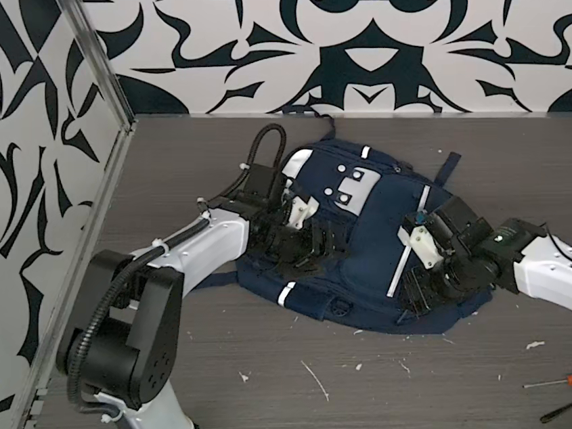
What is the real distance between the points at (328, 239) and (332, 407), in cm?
27.2
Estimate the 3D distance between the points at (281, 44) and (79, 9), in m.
0.41
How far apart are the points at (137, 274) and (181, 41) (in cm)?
74.3
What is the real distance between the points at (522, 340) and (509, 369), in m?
0.06
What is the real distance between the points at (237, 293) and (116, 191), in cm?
41.1
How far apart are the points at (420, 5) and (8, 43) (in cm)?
76.5
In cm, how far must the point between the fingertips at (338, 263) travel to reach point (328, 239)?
9.2
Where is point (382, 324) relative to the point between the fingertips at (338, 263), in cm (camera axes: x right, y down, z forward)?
7.6, 9.8, -2.7
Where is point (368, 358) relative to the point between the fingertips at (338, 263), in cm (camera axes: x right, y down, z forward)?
5.2, 15.8, -1.9
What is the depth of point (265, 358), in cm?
88.9
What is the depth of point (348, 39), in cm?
113.4
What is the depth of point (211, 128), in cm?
126.2
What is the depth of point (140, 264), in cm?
51.3
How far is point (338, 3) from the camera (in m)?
1.07
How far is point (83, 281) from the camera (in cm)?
49.5
